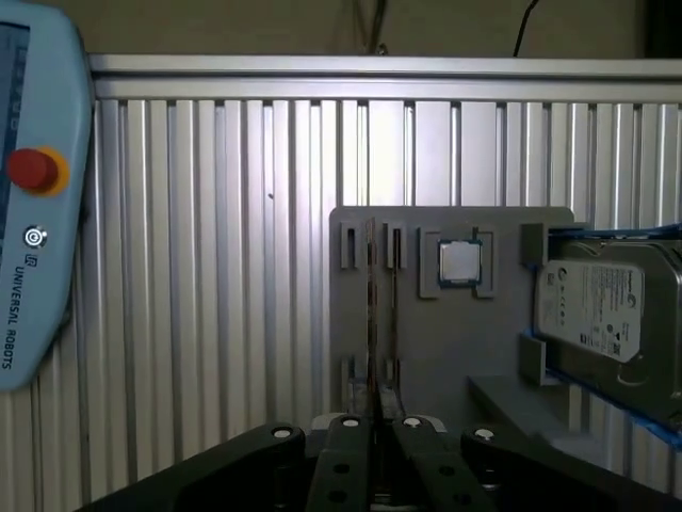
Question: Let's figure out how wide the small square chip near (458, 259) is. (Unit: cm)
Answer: 3.3 centimeters

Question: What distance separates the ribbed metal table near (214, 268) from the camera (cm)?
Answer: 35.3 centimeters

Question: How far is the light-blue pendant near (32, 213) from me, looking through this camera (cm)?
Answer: 31.4 centimeters

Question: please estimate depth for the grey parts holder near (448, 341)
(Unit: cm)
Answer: 35.2 centimeters

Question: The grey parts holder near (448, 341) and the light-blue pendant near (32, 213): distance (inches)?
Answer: 13.4 inches

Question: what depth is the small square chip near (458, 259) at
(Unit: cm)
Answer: 33.8 centimeters

